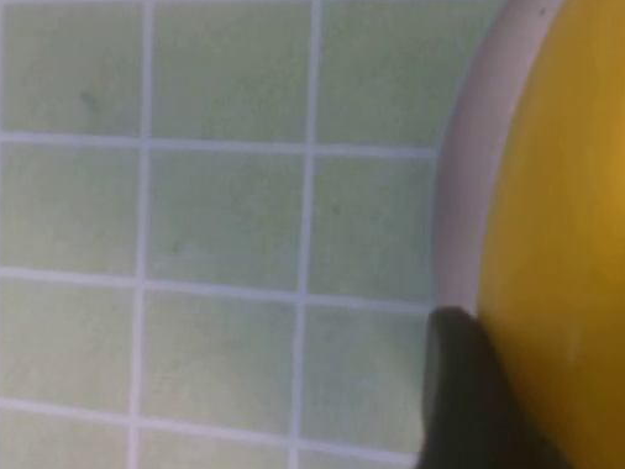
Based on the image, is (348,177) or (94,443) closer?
(348,177)

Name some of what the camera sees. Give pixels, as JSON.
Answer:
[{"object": "held banana", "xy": [605, 203]}]

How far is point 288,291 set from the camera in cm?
20.6

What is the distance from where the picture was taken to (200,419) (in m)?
0.22

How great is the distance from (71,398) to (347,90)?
123mm

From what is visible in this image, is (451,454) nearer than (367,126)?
Yes

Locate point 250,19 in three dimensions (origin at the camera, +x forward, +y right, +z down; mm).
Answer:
(201, -17, -58)

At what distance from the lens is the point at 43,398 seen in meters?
0.23

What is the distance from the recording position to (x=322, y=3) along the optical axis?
0.641ft

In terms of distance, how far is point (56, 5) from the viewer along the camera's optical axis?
0.21 metres

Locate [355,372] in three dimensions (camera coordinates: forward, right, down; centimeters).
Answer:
(20.5, 1.2, 3.8)

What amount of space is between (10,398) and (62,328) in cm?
3.0

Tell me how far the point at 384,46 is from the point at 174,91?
6.0cm

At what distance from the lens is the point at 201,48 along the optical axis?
0.672 ft

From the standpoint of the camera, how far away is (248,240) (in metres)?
0.21

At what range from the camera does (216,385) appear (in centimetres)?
21.4

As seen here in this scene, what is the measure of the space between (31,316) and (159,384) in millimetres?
46

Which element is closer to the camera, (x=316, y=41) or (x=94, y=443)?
(x=316, y=41)
